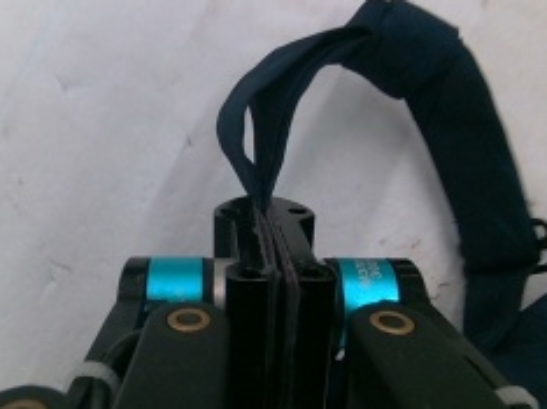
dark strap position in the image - 424,77
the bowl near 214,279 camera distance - Not in view
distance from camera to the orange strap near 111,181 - Orange strap not visible
